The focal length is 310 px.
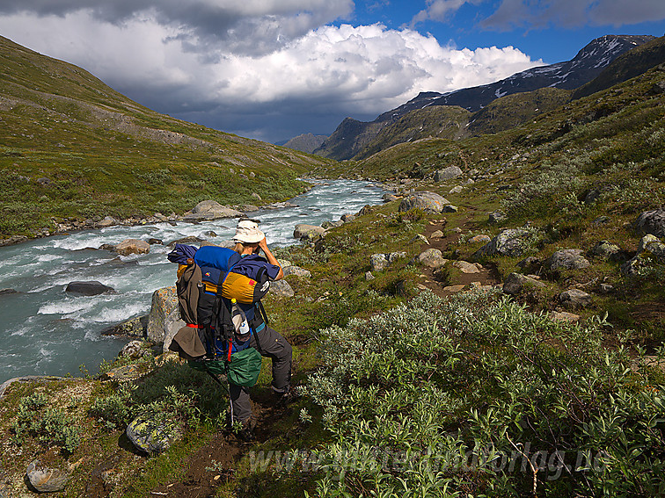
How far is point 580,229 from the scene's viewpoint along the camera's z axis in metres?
11.6

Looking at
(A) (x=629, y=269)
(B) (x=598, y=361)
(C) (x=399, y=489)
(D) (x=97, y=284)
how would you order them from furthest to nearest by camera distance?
(D) (x=97, y=284)
(A) (x=629, y=269)
(B) (x=598, y=361)
(C) (x=399, y=489)

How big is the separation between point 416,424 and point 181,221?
135ft

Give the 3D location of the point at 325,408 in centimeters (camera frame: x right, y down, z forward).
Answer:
(-12, 245, 468)

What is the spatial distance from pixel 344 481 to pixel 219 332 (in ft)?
10.7

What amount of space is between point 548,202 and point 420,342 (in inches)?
601

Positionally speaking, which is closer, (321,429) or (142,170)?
(321,429)

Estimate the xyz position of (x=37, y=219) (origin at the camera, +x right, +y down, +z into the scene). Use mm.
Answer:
(-31798, -3221, 31445)

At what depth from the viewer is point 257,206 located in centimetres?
4965

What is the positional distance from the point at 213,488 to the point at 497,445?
15.1ft

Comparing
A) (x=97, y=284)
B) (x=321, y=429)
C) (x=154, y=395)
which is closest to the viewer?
(x=321, y=429)

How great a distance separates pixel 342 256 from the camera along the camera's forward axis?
19.3 metres

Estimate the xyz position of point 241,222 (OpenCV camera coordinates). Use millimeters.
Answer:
(-1743, -503, 5740)

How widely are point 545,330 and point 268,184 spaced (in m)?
65.0

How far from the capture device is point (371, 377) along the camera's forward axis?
5.05 metres

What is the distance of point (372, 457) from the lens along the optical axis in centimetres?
311

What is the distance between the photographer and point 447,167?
229ft

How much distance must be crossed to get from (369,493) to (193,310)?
3.87 metres

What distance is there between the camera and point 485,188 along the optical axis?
114 feet

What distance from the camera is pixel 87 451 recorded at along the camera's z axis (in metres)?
5.91

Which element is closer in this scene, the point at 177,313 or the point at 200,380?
the point at 200,380

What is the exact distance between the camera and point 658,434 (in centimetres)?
283

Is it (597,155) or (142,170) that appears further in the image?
(142,170)
